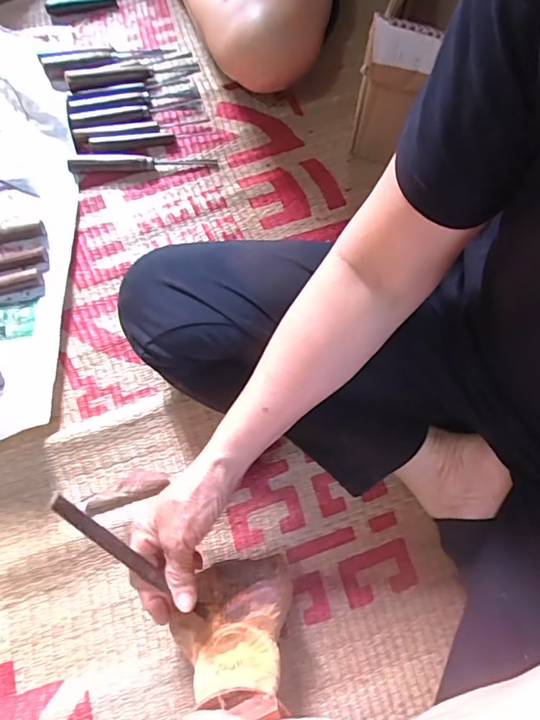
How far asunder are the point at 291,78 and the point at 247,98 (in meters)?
0.09

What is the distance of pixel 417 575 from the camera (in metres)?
0.48

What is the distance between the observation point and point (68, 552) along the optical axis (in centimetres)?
46.4

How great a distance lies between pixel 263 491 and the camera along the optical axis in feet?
1.62

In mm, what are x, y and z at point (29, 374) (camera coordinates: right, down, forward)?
(-266, 15, 514)

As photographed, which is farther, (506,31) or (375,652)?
(375,652)

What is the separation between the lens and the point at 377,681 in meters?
0.45

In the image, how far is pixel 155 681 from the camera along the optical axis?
445 millimetres

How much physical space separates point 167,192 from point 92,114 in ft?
0.49

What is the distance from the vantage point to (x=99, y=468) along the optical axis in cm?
49.6

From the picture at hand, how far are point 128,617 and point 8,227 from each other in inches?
18.03

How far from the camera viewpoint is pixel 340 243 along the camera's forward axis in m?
0.35

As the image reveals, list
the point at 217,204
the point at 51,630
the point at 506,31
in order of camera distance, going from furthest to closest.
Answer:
the point at 217,204 → the point at 51,630 → the point at 506,31

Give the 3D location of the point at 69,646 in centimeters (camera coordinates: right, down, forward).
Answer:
(-19.1, 27.1, 45.5)

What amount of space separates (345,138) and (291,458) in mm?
421

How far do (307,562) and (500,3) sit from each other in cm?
46.0

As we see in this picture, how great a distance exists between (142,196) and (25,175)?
15.0 centimetres

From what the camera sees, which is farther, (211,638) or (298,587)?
(298,587)

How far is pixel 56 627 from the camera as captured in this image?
0.46m

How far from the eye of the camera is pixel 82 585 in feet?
1.53

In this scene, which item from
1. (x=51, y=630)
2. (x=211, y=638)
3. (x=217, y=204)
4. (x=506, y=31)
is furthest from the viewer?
(x=217, y=204)

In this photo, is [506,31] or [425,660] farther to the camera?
[425,660]

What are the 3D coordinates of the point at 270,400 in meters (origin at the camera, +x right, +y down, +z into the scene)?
(0.000, 0.032, 0.376)
